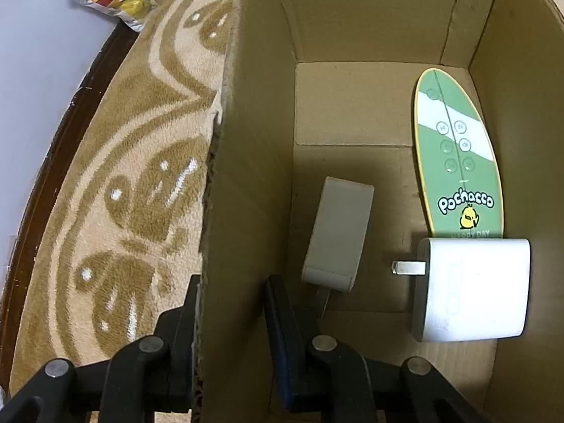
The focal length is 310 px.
Input: Viewed in portrait after an anticlockwise quarter-turn, does the white charger lie toward the bottom or top?
Output: Top.
Input: Which object has less sideways clearance from the picture's right border, the grey block @ column 337, row 238 or the white charger?
Output: The white charger.
